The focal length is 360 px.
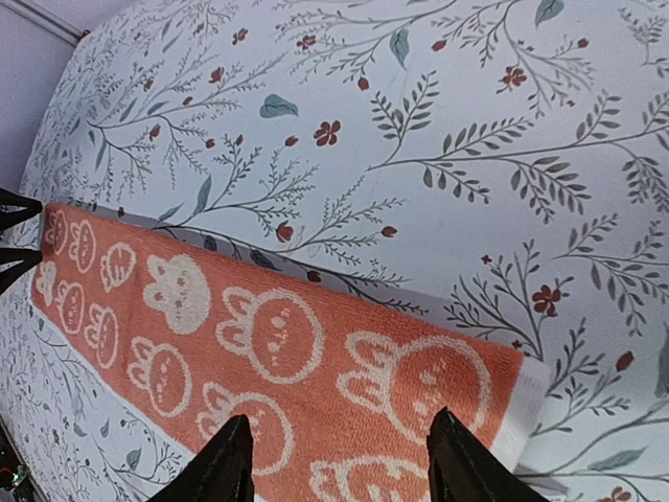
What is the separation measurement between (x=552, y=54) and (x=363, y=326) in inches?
6.80

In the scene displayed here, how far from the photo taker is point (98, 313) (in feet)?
0.808

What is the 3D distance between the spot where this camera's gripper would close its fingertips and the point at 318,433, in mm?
73

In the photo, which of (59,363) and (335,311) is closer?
(335,311)

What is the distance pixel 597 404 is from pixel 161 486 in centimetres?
27.8

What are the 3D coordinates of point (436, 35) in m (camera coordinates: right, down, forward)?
(0.059, -0.125, 0.177)

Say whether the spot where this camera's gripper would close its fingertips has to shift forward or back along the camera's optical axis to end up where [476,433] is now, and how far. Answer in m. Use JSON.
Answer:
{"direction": "forward", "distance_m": 0.030}

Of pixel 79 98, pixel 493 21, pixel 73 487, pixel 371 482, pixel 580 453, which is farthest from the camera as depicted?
pixel 79 98

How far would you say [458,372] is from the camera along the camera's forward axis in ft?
0.427

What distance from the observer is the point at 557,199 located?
5.44 inches

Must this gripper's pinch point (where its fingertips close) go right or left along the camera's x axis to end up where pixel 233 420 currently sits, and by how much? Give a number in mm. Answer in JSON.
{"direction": "left", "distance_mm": 29}

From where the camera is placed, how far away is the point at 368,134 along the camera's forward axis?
0.599ft

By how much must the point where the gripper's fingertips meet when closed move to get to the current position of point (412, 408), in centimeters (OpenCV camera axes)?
(3.1, 1.5, 4.4)

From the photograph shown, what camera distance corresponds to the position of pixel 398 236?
0.166 m

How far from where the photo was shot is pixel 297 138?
0.661ft

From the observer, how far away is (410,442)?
136mm

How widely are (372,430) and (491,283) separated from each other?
0.084 meters

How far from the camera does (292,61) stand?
21.7 cm

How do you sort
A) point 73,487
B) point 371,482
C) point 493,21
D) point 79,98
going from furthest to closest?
1. point 79,98
2. point 73,487
3. point 493,21
4. point 371,482

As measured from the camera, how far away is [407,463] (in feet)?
0.445

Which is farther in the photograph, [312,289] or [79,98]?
[79,98]

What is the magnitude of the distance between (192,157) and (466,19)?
0.672ft

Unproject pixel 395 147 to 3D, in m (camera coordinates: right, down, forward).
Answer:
(0.030, -0.051, 0.175)

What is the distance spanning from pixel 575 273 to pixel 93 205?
38.3cm

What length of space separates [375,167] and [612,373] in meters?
0.150

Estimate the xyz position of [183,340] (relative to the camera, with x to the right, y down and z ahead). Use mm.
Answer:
(-94, 56, 201)

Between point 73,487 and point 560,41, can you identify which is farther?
point 73,487
